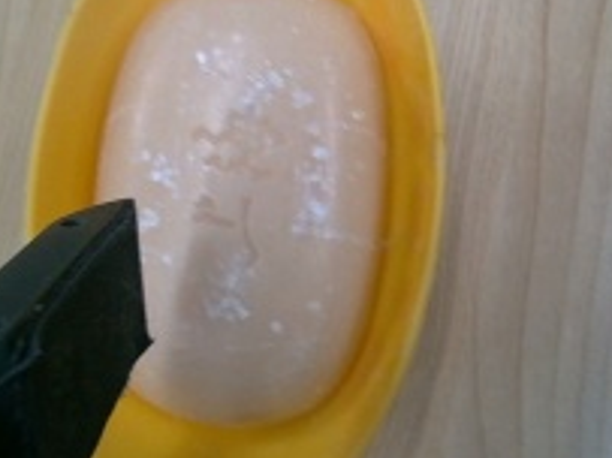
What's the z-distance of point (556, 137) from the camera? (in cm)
16.7 cm.
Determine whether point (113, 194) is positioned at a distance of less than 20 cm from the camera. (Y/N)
Y.
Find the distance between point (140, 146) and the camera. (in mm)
129 mm.
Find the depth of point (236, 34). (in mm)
129 mm.
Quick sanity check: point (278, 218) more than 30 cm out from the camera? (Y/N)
N.
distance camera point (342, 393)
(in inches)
5.0 in.
